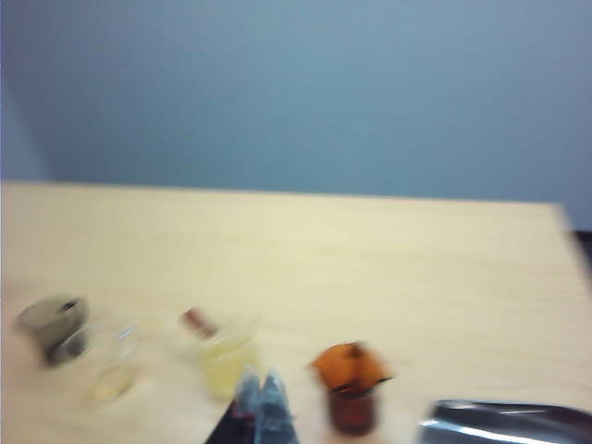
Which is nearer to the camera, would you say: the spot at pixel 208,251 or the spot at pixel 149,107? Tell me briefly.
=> Should be the spot at pixel 208,251.
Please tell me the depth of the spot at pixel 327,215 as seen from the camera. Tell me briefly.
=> Depth: 74 centimetres.
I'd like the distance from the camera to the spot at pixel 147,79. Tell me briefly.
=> Roughly 195 centimetres from the viewpoint.
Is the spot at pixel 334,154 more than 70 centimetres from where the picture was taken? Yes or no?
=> Yes
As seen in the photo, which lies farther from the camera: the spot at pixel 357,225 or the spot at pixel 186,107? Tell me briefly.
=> The spot at pixel 186,107, by depth.
